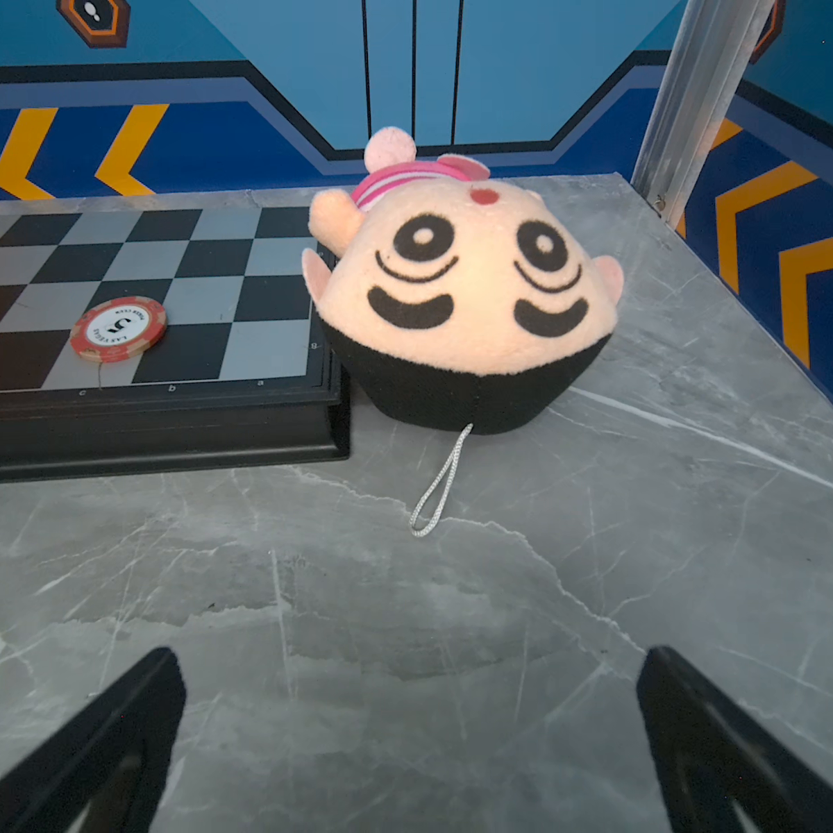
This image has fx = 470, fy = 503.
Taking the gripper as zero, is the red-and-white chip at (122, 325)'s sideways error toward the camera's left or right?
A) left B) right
A)
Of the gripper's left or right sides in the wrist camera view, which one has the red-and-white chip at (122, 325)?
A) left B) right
A)
